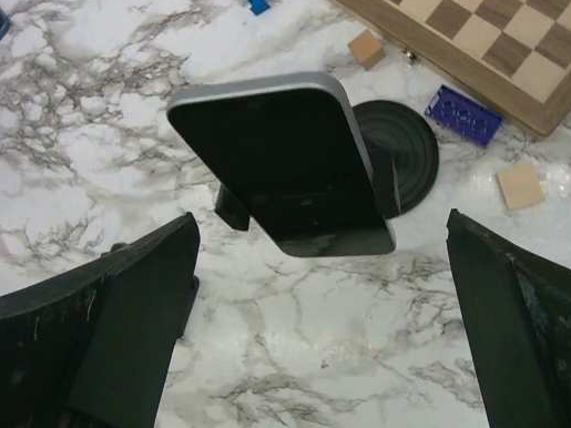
Because of the phone stand @ <408, 159>, which side of the frame is the safe lane, right or left?
Answer:
left
Is the blue studded brick @ <462, 114>'s pixel x-coordinate greater than half the image width?
Answer:
yes
